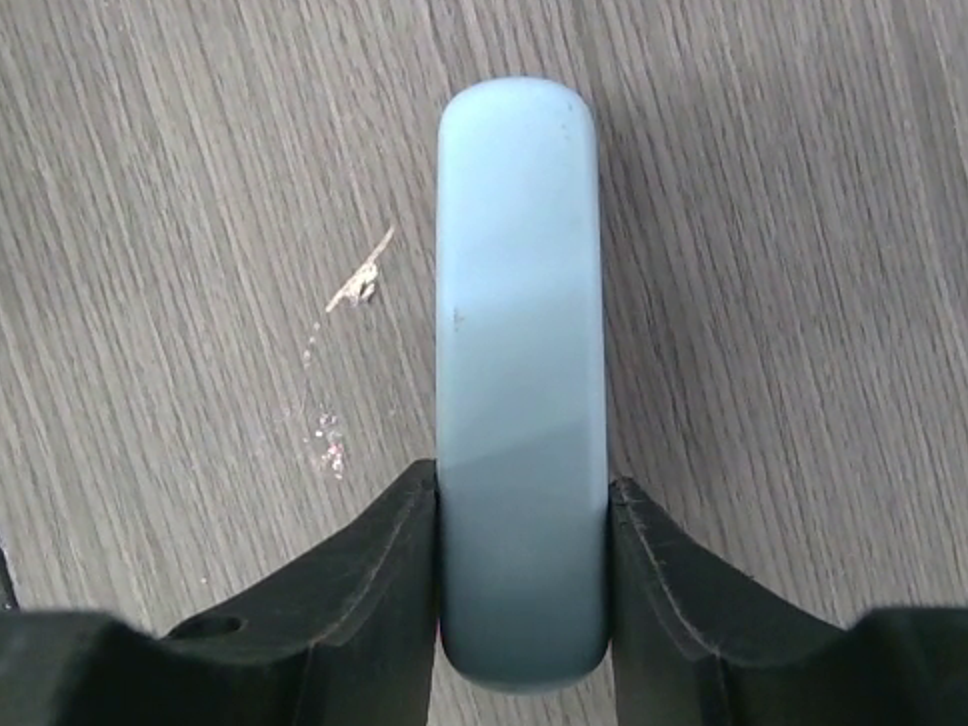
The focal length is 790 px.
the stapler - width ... 1 in.
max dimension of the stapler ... 4 in.
